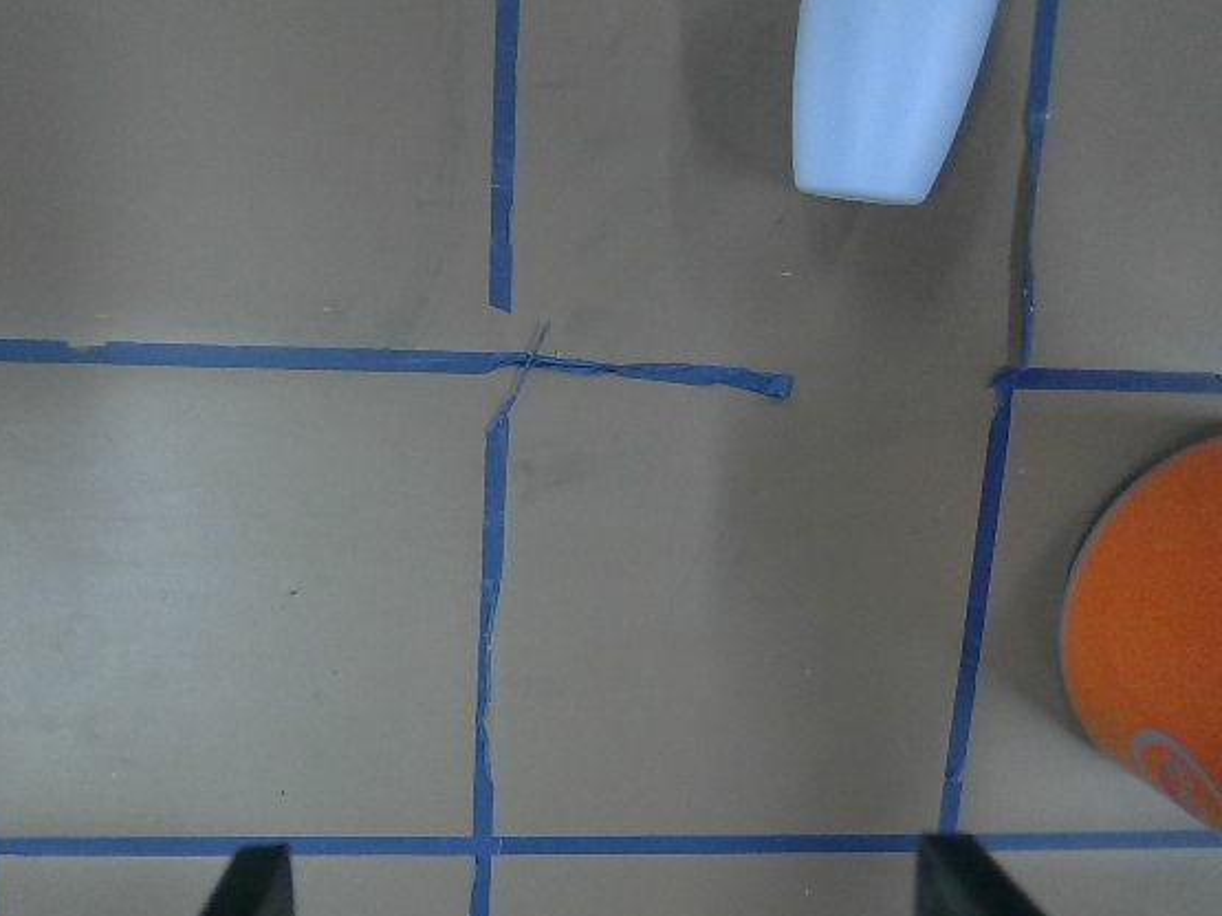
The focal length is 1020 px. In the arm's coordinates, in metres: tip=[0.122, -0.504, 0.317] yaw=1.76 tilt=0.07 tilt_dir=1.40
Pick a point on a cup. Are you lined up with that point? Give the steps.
Cup: at (892, 84)
Where the gripper would land: (505, 529)
Error right in the picture: about 0.150 m
Error up in the picture: about 0.180 m
Picture right, in the arm's axes = (cos(yaw), sin(yaw)) = (cos(1.76), sin(1.76)) = (-0.188, 0.982)
Picture up, in the arm's axes = (-sin(yaw), cos(yaw)) = (-0.982, -0.188)
Move = error right * picture right + error up * picture up = 0.150 * (-0.188, 0.982) + 0.180 * (-0.982, -0.188) = (-0.205, 0.113) m
Goal = tip + move = (0.122, -0.504) + (-0.205, 0.113) = (-0.083, -0.391) m
Length of the move = sqrt((-0.205)^2 + 0.113^2) = 0.234 m
Lined up (within 0.02 m)? 0.234 >= 0.02, so no
